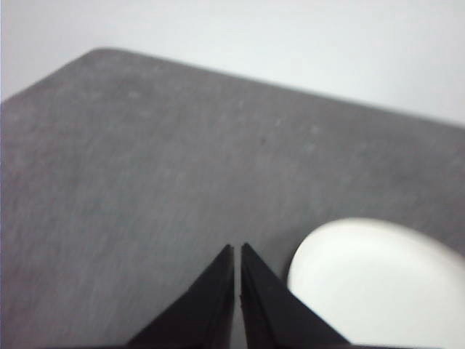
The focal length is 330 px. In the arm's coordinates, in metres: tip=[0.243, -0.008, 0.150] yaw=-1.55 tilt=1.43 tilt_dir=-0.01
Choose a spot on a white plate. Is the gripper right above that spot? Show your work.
White plate: pixel (377, 280)
Spot straight below the gripper: below the picture
Offset right in the picture: about 0.157 m
Offset up in the picture: about 0.129 m
Picture right, in the arm's axes = (cos(yaw), sin(yaw)) = (cos(-1.55), sin(-1.55)) = (0.021, -1.000)
Picture up, in the arm's axes = (-sin(yaw), cos(yaw)) = (1.000, 0.021)
Move = offset right * picture right + offset up * picture up = 0.157 * (0.021, -1.000) + 0.129 * (1.000, 0.021) = (0.132, -0.154) m
New position = tip + move = (0.243, -0.008) + (0.132, -0.154) = (0.375, -0.162) m
Length of the move = sqrt(0.132^2 + (-0.154)^2) = 0.203 m
Lined up (within 0.02 m)? 0.203 >= 0.02, so no
